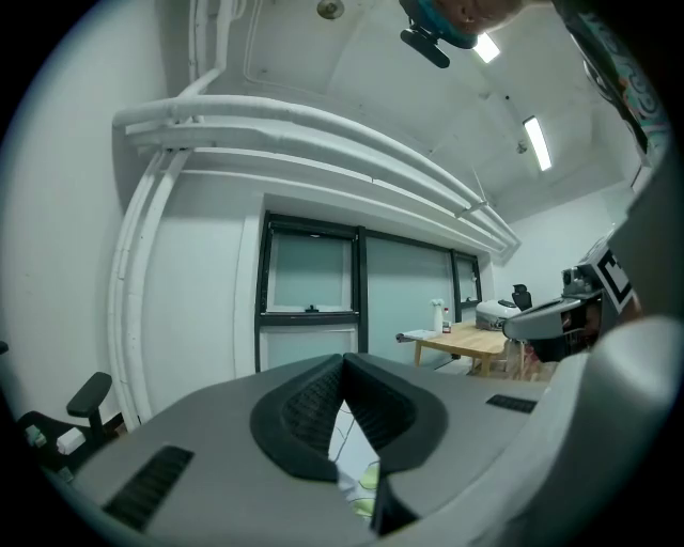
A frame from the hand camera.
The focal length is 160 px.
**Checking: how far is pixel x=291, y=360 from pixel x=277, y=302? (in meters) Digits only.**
0.49

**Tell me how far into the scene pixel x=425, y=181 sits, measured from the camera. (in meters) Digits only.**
1.20

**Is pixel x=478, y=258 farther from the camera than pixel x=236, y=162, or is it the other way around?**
pixel x=478, y=258

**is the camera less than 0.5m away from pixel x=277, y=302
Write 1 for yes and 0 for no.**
0

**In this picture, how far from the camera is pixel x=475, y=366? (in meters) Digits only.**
1.54

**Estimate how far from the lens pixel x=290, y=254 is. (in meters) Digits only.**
1.34

